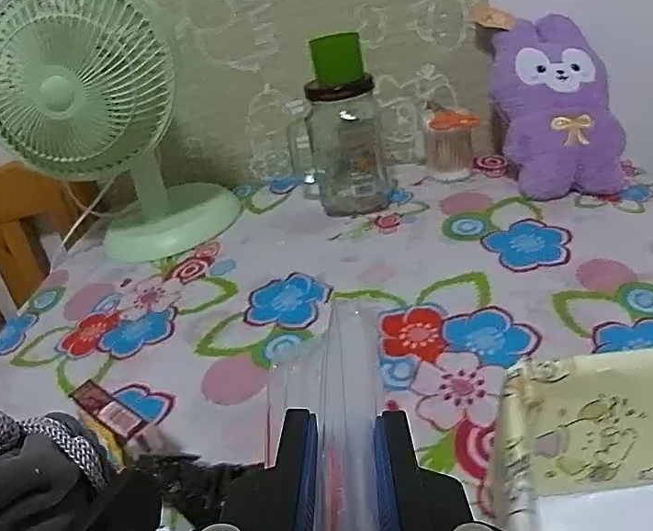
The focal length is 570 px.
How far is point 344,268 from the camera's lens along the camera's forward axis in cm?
51.0

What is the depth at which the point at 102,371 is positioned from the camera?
438mm

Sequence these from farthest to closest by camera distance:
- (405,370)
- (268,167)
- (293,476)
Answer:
(268,167)
(405,370)
(293,476)

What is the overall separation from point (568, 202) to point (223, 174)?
439 millimetres

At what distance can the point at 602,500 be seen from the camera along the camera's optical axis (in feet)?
0.784

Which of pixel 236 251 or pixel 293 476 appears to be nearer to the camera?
pixel 293 476

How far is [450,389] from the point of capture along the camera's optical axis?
0.354 metres

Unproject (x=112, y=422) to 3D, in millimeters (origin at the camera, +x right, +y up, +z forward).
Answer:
(-127, -91, 308)

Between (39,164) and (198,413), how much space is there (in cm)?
33.1

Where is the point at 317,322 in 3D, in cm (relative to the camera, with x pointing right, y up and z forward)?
(-0.7, -4.5, 44.4)

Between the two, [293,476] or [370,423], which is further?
[370,423]

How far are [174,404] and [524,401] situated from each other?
26.4 cm

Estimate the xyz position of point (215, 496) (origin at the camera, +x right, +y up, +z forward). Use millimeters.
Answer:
(-60, -122, 279)

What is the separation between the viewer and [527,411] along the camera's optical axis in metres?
0.207

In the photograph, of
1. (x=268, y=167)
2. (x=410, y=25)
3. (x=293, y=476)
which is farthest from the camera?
(x=268, y=167)

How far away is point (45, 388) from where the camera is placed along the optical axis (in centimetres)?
43.1

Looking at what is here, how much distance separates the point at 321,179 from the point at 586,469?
41.4 centimetres

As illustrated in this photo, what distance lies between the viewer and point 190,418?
0.374m

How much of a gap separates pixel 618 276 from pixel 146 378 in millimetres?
388

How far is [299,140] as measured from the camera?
28.07 inches

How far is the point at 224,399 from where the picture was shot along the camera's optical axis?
385mm

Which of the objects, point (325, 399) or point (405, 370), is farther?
point (405, 370)

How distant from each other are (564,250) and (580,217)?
0.228ft
